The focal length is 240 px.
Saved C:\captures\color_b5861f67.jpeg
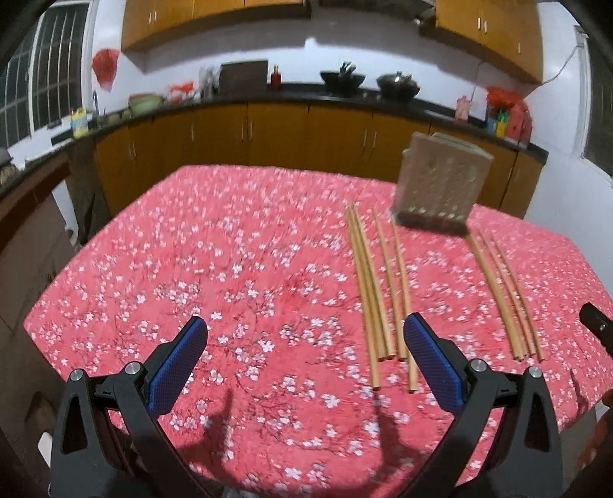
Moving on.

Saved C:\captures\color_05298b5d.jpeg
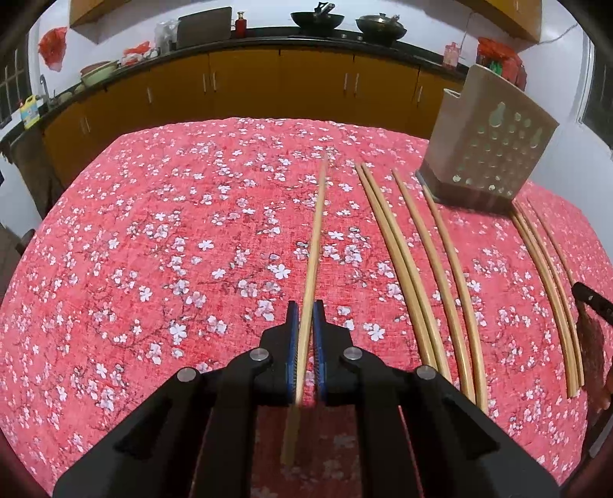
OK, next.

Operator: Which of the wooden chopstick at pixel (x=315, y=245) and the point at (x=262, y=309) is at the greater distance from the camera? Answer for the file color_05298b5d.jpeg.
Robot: The wooden chopstick at pixel (x=315, y=245)
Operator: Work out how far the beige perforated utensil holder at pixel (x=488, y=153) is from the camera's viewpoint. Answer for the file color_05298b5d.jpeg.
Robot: Approximately 15.6 centimeters
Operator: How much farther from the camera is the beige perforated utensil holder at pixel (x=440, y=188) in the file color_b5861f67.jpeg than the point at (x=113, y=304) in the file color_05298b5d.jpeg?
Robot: 17.6 centimeters
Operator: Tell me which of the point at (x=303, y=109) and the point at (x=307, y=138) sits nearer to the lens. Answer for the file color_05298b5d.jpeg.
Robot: The point at (x=307, y=138)
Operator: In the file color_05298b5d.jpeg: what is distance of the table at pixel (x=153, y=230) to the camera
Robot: Approximately 16.1 centimeters
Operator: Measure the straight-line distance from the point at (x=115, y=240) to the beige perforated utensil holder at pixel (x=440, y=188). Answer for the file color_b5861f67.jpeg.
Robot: Approximately 49.0 centimeters
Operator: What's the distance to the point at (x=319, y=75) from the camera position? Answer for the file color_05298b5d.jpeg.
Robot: Approximately 98.3 centimeters
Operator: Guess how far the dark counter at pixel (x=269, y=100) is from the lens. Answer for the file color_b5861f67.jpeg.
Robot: Approximately 119.3 centimeters
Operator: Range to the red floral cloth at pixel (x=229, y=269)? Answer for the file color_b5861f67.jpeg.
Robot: Approximately 24.9 centimeters
